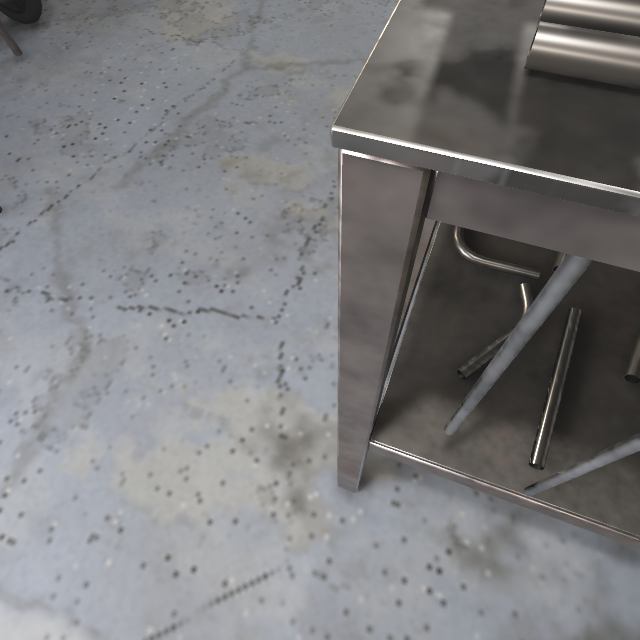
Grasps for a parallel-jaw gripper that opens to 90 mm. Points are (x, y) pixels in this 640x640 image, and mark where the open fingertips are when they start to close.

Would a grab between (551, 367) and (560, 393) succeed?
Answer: No

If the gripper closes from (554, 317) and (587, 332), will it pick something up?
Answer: No

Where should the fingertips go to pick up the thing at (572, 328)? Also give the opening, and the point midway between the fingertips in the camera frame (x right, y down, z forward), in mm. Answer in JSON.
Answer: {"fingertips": [[541, 378], [569, 389]], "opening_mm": 40, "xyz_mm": [340, 92, 658]}

